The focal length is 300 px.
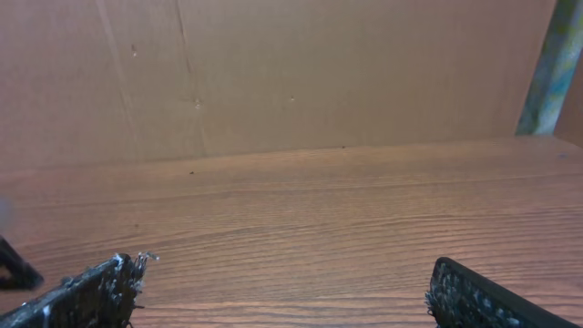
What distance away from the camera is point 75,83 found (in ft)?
1.906

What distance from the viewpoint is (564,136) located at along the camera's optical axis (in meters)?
0.597

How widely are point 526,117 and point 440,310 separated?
70.8 cm

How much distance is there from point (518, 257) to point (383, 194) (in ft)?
0.595

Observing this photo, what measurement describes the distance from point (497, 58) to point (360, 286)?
1.739ft

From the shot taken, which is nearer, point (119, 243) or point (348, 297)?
point (348, 297)

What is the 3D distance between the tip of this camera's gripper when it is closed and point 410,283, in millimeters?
264

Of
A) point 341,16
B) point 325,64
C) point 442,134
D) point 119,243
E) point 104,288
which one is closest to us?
point 104,288

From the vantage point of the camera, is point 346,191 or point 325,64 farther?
point 325,64

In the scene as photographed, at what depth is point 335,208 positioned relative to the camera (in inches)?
17.21

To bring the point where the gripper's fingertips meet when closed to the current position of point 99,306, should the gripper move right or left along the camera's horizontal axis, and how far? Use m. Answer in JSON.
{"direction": "left", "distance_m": 0.047}

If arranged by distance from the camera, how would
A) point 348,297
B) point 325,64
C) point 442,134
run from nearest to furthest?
point 348,297 → point 325,64 → point 442,134

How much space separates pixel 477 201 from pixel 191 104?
533mm

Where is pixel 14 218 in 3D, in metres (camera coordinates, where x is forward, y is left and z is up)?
(0.475, 0.446, -0.090)

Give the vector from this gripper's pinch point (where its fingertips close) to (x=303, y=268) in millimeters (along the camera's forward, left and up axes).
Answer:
(242, -17, -86)

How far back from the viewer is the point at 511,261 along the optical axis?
323 mm

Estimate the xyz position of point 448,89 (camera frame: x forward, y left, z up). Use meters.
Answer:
(0.590, -0.320, 0.146)

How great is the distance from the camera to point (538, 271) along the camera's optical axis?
30.8 centimetres

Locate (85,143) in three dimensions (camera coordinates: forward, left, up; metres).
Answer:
(0.633, 0.440, 0.041)

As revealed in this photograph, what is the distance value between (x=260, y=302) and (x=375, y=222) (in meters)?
0.187

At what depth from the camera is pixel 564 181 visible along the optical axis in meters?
0.457

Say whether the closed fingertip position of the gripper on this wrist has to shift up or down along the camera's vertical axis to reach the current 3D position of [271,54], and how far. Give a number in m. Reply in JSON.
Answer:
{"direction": "up", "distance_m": 0.241}

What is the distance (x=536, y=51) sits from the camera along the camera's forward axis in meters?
0.559

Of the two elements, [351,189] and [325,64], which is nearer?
[351,189]

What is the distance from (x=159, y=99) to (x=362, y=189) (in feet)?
1.418

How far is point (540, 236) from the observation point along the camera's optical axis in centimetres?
35.5

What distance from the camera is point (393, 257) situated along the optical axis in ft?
1.119
